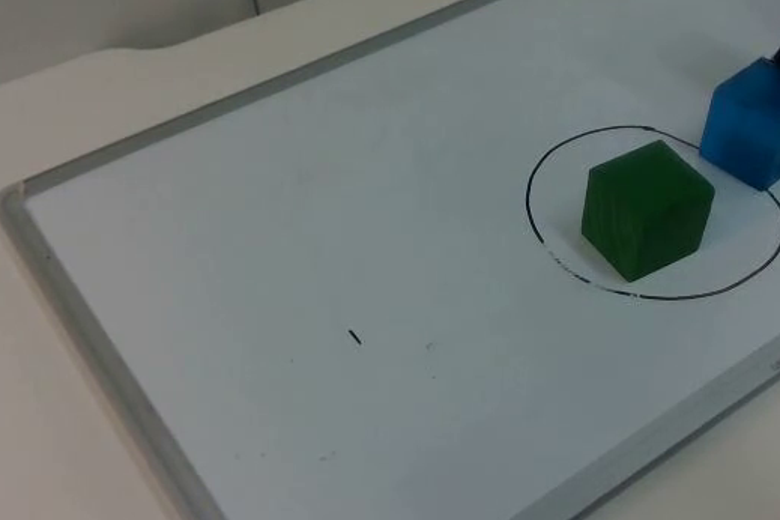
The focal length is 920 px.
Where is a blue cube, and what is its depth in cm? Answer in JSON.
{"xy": [761, 120], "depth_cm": 53.5}
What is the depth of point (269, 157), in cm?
59.9
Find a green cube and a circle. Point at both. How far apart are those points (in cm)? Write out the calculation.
Green cube: at (645, 209), depth: about 48.4 cm
Circle: at (657, 292), depth: about 51.4 cm
Gap in the image plane: about 4.3 cm
Depth gap = 51.4 - 48.4 = 3.0 cm
Distance = sqrt(gap in the image plane^2 + depth gap^2) = sqrt(4.3^2 + 3.0^2) = 5.2 cm
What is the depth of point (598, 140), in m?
0.60
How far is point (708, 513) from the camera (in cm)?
42.9
